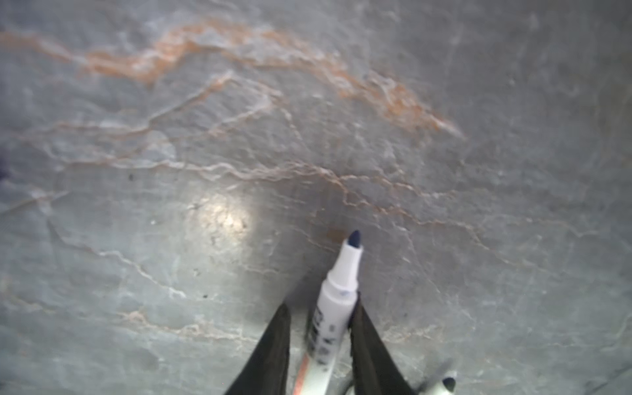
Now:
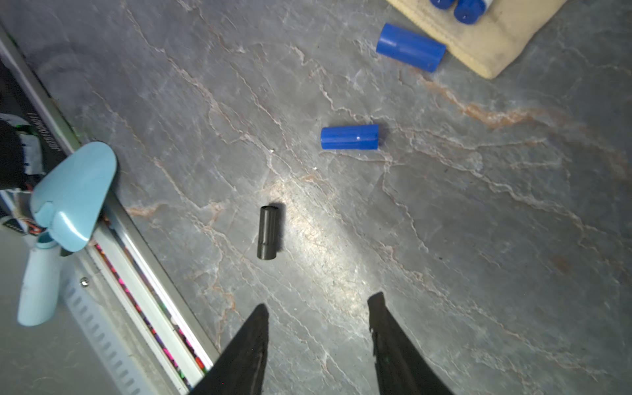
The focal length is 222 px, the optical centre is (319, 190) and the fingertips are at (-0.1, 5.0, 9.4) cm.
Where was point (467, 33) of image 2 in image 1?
out of view
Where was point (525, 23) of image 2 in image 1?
out of view
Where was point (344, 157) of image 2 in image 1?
out of view
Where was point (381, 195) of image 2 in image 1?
[70, 252]
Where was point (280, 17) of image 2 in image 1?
out of view
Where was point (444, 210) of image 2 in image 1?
[167, 234]
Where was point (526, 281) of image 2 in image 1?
[314, 275]
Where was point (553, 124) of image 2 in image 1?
[229, 44]
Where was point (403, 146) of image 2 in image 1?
[44, 164]
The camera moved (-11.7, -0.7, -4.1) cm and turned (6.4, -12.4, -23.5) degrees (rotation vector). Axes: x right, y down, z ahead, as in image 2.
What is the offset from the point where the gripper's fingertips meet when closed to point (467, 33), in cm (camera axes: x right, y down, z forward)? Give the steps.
In image 1: out of view, so can't triangulate
Depth by eye ≈ 11.4 cm
Right of the camera ≈ 7.6 cm
Down from the camera ≈ -7.6 cm
Offset = (right, down, depth) − fingertips = (7.6, -7.6, 11.4) − (-0.1, 5.0, 9.4) = (7.7, -12.6, 2.0) cm
Between the fingers? no
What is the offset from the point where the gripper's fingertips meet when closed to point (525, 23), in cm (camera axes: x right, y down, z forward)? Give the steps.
In image 1: out of view, so can't triangulate
Depth by eye ≈ 10.8 cm
Right of the camera ≈ 10.0 cm
Down from the camera ≈ -7.6 cm
Offset = (right, down, depth) − fingertips = (10.0, -7.6, 10.8) − (-0.1, 5.0, 9.4) = (10.1, -12.6, 1.4) cm
Between the fingers? no
